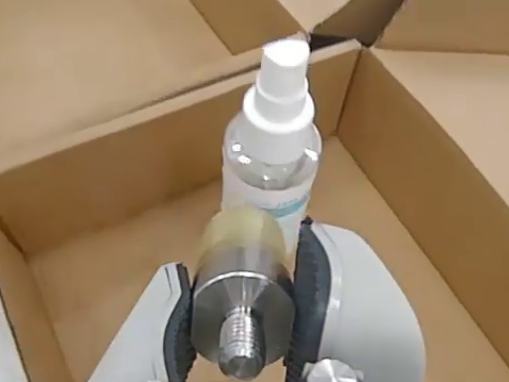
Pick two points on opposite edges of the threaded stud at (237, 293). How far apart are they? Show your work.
Physical size ~ 2.2 cm
Edges: (193, 293), (289, 293)
Size in the image = 289 - 193 = 96 px
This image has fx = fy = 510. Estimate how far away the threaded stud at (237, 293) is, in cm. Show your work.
Depth = focal length * physical size / size in the image = 510 * 2.2 / 96 = 11.7 cm
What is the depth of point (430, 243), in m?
0.29
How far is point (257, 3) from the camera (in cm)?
30.4
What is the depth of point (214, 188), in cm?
30.5
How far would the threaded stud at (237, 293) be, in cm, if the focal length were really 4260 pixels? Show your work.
Depth = focal length * physical size / size in the image = 4260 * 2.2 / 96 = 97.6 cm
